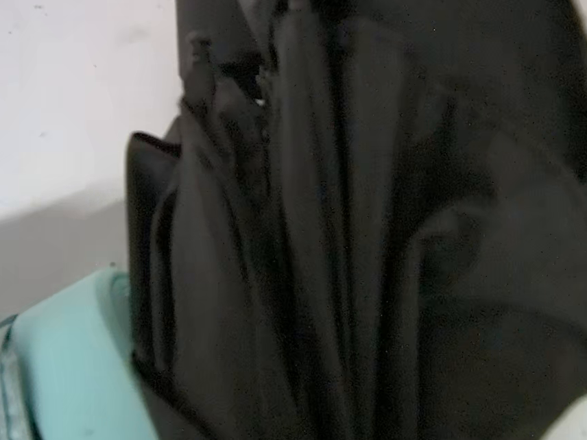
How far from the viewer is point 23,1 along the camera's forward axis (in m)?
0.142

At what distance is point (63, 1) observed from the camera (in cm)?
14.0

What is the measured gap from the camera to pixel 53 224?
0.443 feet

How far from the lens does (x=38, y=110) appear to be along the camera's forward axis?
0.454ft

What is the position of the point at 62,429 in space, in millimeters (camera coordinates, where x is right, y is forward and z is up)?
(-46, 99, -40)

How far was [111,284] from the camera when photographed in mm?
106

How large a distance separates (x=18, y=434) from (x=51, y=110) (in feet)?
0.260

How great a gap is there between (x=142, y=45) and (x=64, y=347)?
7.8 cm

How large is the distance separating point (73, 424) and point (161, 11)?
10.0cm

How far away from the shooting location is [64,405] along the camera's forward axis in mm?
99

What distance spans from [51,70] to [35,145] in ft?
0.066

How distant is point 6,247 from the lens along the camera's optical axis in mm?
136

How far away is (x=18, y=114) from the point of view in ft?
0.456

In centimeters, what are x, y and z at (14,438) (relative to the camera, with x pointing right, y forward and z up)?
(-5.5, 9.9, -4.1)
